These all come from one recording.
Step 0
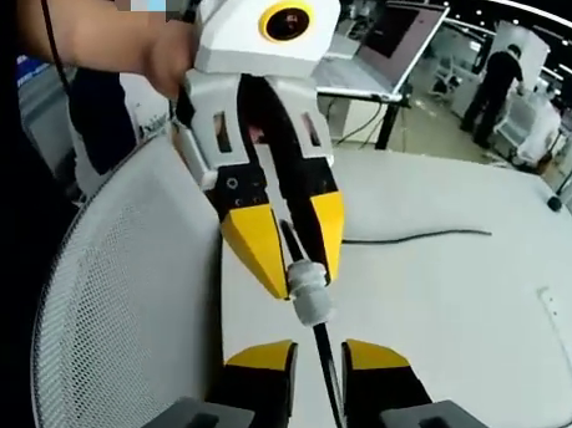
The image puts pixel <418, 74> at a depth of 158 in.
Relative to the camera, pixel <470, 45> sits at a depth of 132 in.
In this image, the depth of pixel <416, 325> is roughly 12 in.
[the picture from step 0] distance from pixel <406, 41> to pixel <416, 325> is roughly 22 in
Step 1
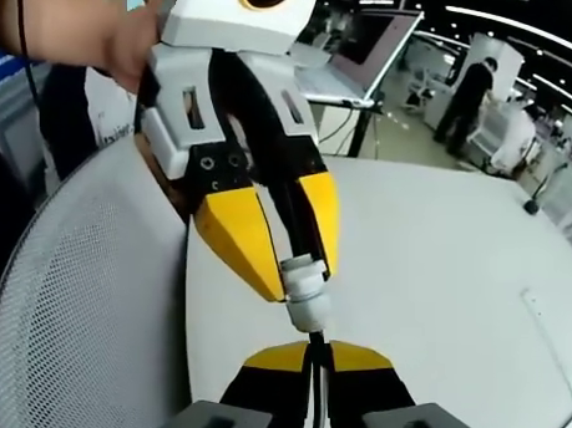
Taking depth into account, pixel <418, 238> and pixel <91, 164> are 20 in apart.
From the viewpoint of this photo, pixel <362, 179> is 22 in away.
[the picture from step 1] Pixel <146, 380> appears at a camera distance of 8 in.
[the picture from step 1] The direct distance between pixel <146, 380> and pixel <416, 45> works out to 231 in.
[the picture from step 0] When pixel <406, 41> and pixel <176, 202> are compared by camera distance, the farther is pixel <406, 41>.
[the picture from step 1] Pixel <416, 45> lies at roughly 158 in from the camera.
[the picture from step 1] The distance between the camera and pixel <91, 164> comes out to 9 in.
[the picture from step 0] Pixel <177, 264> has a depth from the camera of 12 in.
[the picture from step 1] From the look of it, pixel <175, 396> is 8 in from the camera.
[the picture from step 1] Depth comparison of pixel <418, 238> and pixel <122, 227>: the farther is pixel <418, 238>.
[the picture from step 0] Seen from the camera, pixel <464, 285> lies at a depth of 14 in.
